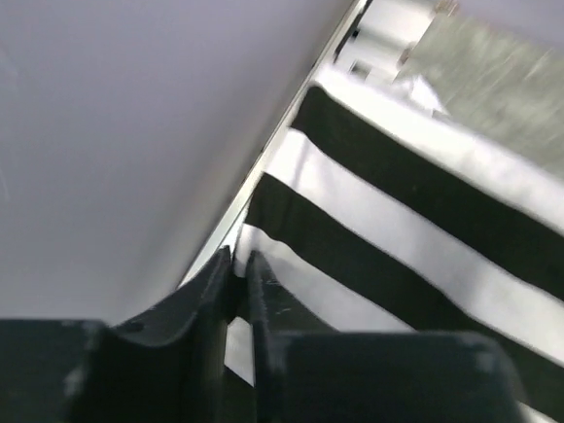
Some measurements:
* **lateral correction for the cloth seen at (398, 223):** right
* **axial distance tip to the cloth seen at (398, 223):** 0.6 cm
